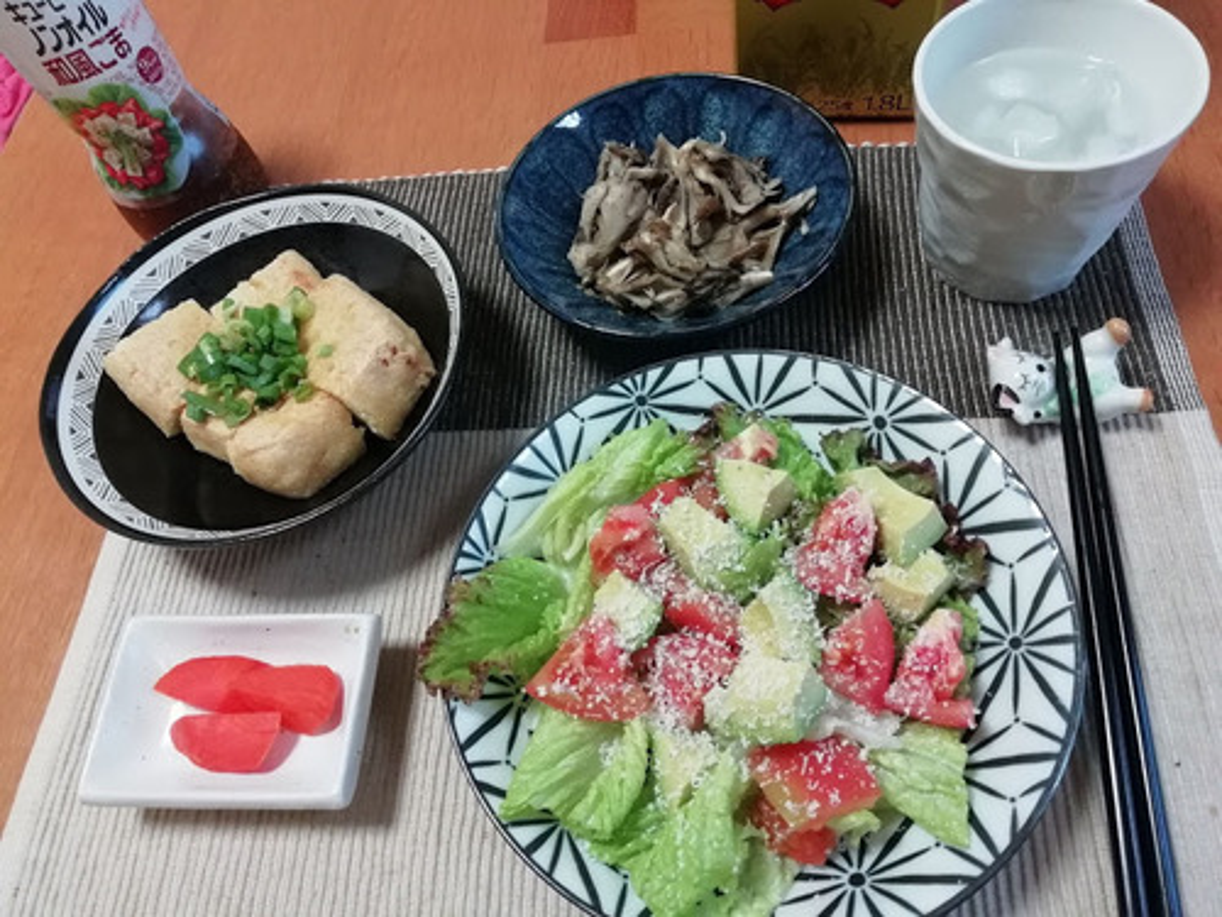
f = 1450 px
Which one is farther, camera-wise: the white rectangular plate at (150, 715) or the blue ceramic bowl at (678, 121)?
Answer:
The blue ceramic bowl.
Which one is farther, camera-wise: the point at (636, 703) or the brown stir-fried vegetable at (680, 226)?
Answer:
The brown stir-fried vegetable at (680, 226).
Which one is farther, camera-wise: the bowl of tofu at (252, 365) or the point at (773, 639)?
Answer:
The bowl of tofu at (252, 365).
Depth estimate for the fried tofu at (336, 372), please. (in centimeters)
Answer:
51.5 cm.
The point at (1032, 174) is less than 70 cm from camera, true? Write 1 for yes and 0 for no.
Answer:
1
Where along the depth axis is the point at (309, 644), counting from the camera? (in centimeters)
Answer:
48.5 cm.
